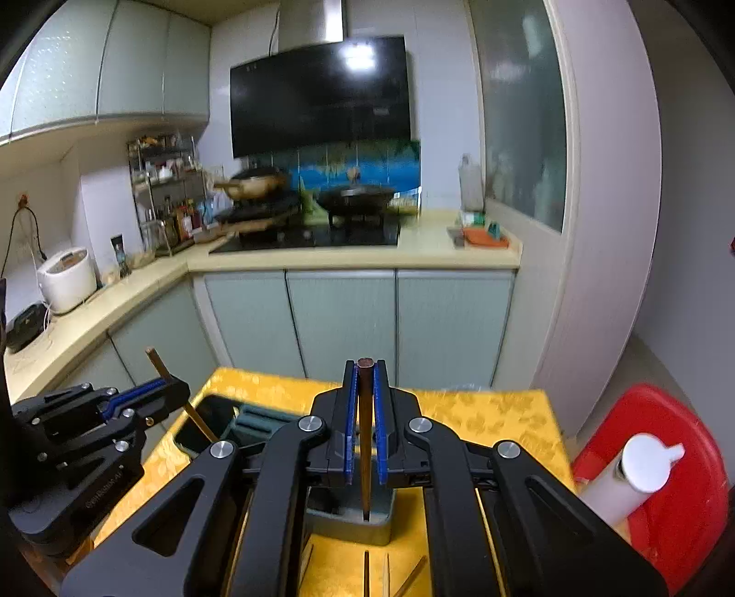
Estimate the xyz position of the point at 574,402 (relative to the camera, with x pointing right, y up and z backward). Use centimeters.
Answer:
(66.6, -32.4, -67.7)

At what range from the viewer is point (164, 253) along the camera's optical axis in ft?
3.44

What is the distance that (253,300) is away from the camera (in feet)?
3.22

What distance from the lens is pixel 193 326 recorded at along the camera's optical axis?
1019 millimetres

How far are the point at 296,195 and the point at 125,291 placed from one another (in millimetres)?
883

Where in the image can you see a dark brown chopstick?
(365, 450)

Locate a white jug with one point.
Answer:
(642, 464)

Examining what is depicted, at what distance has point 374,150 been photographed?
1195mm

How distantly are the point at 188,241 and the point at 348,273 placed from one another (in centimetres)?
88.5

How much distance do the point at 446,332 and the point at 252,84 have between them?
4.556 feet

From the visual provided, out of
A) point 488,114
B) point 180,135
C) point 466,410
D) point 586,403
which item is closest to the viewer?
point 466,410

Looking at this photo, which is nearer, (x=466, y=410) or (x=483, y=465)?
(x=483, y=465)

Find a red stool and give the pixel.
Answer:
(679, 458)

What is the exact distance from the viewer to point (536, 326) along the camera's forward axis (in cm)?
66.2

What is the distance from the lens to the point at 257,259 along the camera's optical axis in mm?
912

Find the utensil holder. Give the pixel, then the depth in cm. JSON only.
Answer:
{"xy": [261, 421], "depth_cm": 23.4}

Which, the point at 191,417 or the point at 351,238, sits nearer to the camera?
the point at 191,417

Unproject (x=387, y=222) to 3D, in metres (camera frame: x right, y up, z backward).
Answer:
(0.097, 0.339, -1.185)

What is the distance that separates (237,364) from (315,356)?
41.0 centimetres

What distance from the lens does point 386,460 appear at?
6.3 cm

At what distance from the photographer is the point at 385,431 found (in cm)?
7.2
